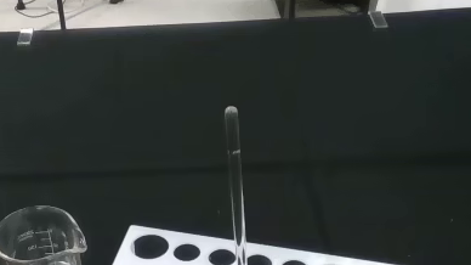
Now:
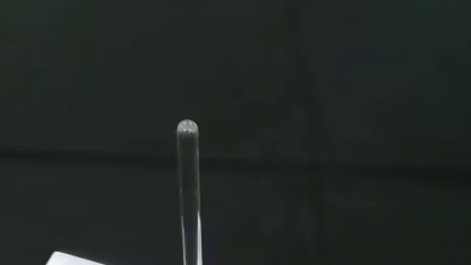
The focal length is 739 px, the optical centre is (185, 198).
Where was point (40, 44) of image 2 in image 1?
[79, 92]
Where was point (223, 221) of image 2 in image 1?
hidden
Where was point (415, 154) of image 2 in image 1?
[383, 147]
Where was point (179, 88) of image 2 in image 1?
[193, 115]
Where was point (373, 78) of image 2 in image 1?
[344, 94]
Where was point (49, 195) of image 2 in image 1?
[106, 201]
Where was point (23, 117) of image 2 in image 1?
[76, 147]
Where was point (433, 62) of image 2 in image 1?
[391, 78]
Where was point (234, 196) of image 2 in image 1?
[248, 189]
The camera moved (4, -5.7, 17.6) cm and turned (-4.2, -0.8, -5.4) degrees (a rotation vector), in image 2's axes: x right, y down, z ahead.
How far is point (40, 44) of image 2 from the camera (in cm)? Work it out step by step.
Match in image 1: (79, 92)
Lens distortion: small
Corrected for the turn = (79, 92) rotated by (4.2, 0.8, 5.4) degrees = (101, 27)
Parallax in x = 101 − 40 = 61 px
Pixels from centre = 101 − 185 = -84 px
Depth = (focal length × move right − pixels from centre × move ahead) ÷ parallax = (739 × 4 − (-84) × 17.6) ÷ 61 = (2956 − (-1478.4)) ÷ 61 = 4434.4 ÷ 61 = 72.7 cm
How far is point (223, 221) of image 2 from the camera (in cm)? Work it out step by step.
Match in image 1: hidden, so can't triangulate
Depth by eye ≈ 57.5 cm
